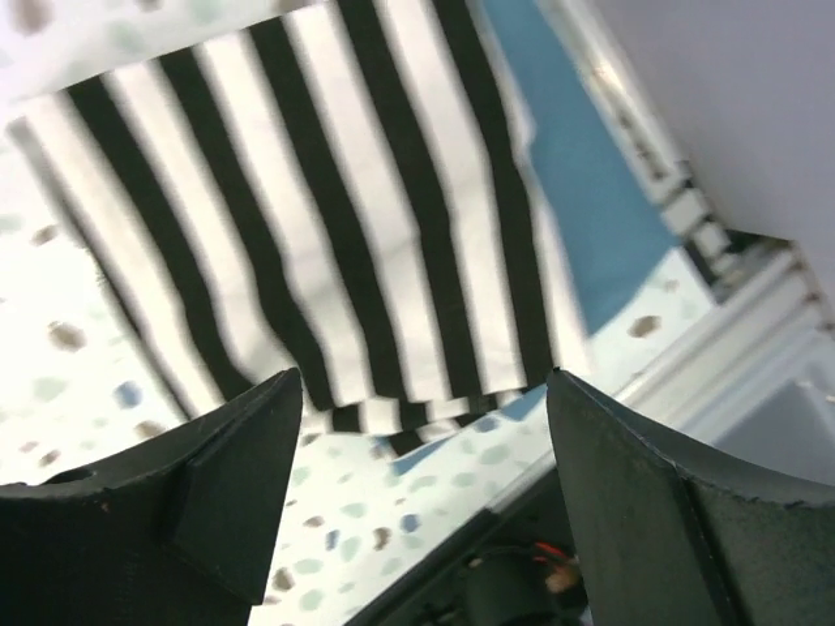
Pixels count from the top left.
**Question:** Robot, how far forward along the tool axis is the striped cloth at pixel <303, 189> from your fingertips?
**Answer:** 5.2 inches

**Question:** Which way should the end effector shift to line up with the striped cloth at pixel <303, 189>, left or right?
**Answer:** left

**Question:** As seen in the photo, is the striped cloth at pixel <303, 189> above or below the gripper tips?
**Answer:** above

